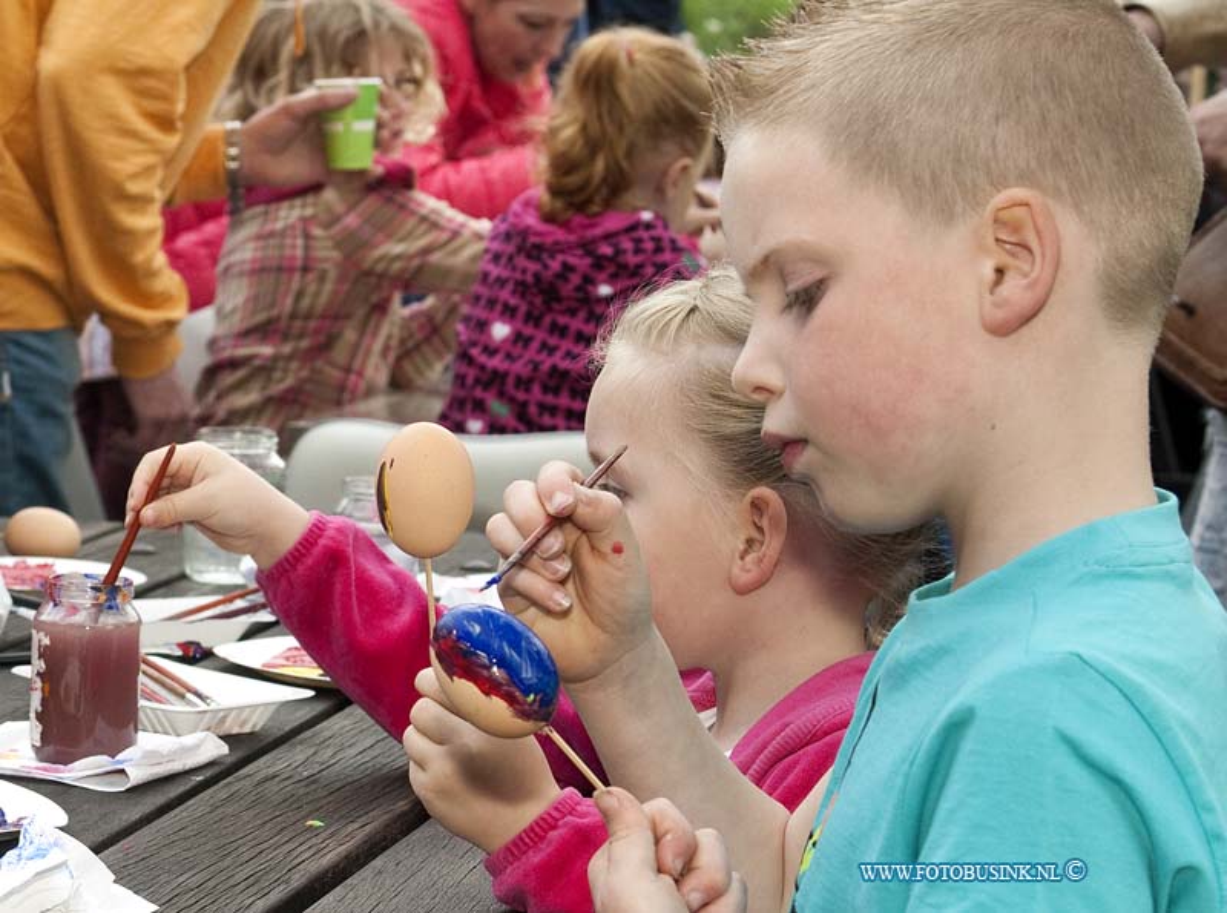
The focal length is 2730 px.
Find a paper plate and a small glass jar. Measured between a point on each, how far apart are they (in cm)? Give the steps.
Paper plate: pixel (275, 660), depth ≈ 157.1 cm
Small glass jar: pixel (85, 669), depth ≈ 133.7 cm
Difference across the image ≈ 6.5 cm
Depth difference = 157.1 - 133.7 = 23.4 cm
Distance = √(difference across the image² + depth difference²) = √(6.5² + 23.4²) = 24.3 cm
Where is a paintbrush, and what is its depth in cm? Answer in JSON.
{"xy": [548, 525], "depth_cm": 117.9}
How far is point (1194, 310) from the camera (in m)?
2.08
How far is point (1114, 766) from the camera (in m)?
0.97
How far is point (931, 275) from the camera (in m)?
1.05
